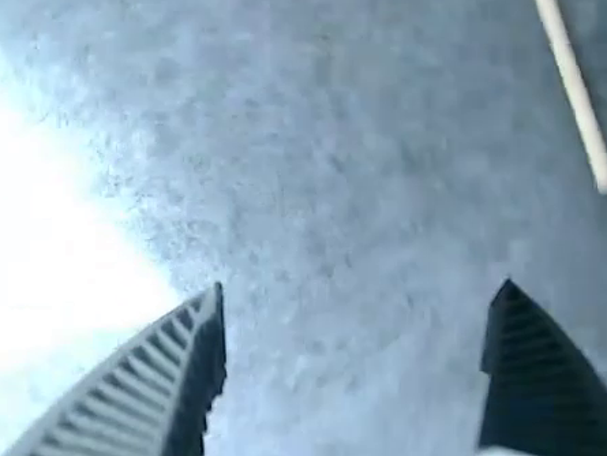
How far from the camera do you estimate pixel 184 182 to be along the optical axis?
0.239 meters

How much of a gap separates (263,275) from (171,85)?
0.273ft

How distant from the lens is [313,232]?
22.7cm

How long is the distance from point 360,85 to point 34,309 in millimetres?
163

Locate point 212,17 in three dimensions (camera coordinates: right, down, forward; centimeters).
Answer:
(-3.5, -8.1, 23.4)

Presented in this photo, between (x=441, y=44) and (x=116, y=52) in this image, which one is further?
(x=116, y=52)

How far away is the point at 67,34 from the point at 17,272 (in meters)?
0.102

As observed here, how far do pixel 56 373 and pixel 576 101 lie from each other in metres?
0.223

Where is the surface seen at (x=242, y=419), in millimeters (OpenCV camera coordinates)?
(-23, 73, 237)

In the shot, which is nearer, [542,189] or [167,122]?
[542,189]

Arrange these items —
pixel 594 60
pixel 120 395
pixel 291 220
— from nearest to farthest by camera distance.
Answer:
pixel 120 395, pixel 594 60, pixel 291 220

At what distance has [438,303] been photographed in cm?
21.6

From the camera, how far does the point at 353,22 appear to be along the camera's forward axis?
0.219 metres

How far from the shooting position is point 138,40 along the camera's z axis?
24.2cm

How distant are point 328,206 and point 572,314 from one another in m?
0.089

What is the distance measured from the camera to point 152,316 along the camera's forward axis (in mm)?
244

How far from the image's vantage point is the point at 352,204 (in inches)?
8.76

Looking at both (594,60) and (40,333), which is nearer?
(594,60)

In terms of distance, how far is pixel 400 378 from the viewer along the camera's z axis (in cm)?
22.0

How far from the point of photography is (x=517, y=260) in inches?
8.22

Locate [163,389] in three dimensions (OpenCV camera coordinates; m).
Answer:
(-0.021, 0.024, 0.094)

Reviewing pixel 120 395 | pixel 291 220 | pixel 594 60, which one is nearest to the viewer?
pixel 120 395

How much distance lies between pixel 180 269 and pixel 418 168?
9.9 centimetres
